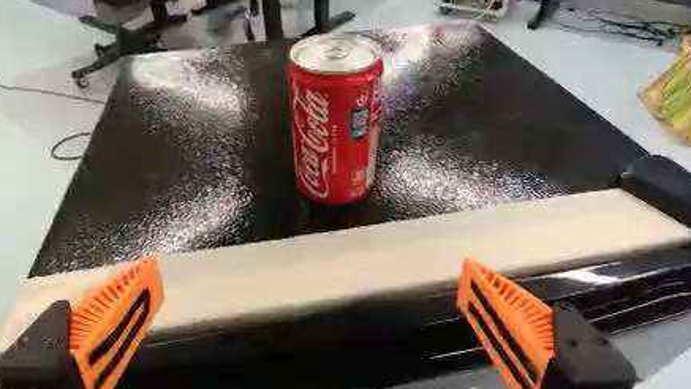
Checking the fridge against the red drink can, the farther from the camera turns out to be the fridge.
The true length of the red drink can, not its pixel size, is 113 mm.
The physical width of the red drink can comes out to 56 mm.
